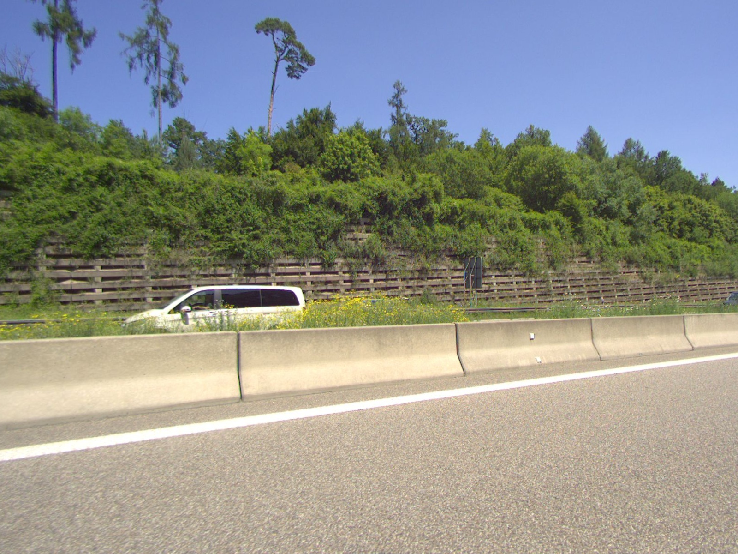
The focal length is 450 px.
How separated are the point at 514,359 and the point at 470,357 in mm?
1005

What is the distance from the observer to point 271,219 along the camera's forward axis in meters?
30.4

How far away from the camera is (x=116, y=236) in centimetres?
2568

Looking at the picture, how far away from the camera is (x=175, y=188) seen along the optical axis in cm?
2757

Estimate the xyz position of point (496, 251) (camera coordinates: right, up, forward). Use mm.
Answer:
(11387, 2201, 40003)

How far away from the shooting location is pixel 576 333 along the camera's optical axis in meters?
8.90

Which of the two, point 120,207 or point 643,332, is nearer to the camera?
point 643,332

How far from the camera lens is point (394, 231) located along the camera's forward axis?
3491 cm

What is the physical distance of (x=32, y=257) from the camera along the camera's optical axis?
23725 millimetres

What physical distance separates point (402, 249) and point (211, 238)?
1412cm

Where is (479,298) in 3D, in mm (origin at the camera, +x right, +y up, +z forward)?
(8681, -1597, 35181)

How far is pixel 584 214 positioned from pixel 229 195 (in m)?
36.3

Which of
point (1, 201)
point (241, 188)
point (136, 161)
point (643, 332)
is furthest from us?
point (241, 188)

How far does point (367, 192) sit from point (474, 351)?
26992mm

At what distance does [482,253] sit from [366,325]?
33.8 m

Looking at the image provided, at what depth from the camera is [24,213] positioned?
78.5 ft

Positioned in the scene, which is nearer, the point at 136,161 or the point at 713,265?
the point at 136,161

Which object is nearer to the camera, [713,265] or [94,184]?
[94,184]

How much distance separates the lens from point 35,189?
80.5 feet

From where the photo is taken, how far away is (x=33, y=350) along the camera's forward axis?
15.7 ft

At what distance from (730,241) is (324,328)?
7749cm

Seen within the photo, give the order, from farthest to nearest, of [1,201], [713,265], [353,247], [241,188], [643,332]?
[713,265]
[353,247]
[241,188]
[1,201]
[643,332]

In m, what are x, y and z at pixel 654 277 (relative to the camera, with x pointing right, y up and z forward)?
(32.41, -0.06, 50.35)
